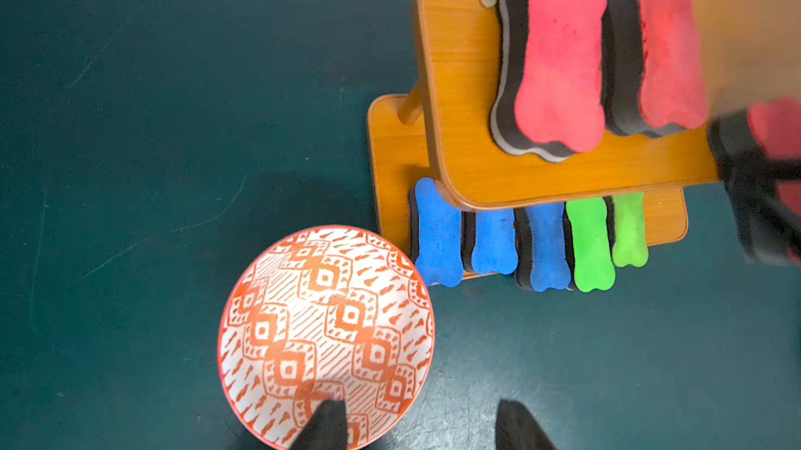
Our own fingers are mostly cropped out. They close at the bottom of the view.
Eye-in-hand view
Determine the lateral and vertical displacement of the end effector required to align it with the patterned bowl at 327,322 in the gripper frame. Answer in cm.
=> 6.3 centimetres left and 8.1 centimetres down.
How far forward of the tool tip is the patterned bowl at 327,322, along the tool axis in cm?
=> 12.5 centimetres.
